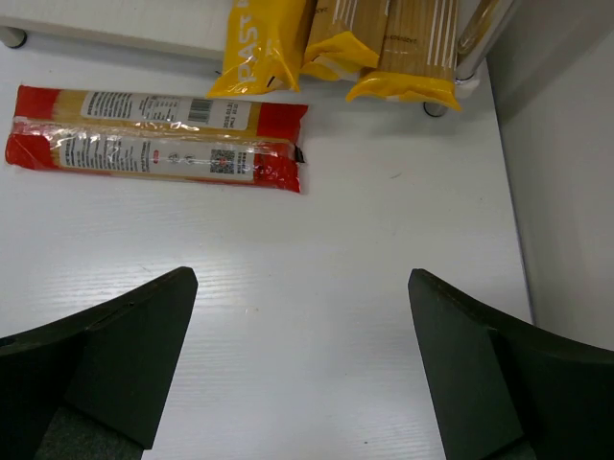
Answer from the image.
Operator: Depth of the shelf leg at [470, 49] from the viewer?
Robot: ~0.290 meters
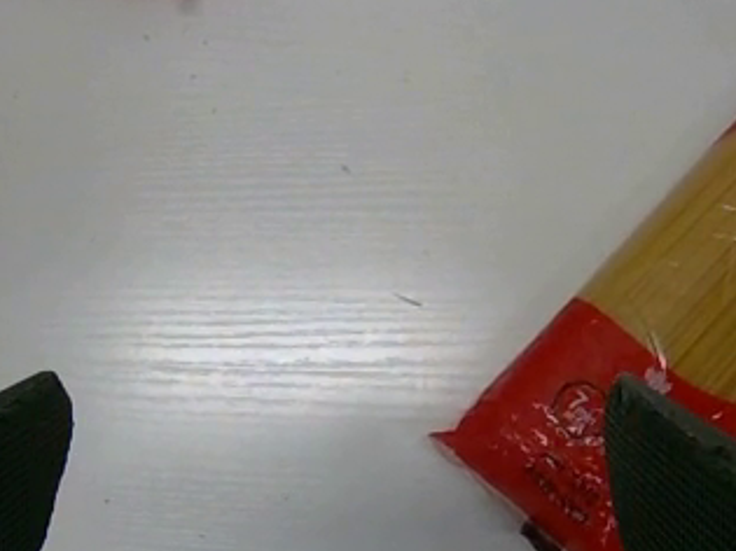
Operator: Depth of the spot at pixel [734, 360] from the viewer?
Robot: ~0.325 meters
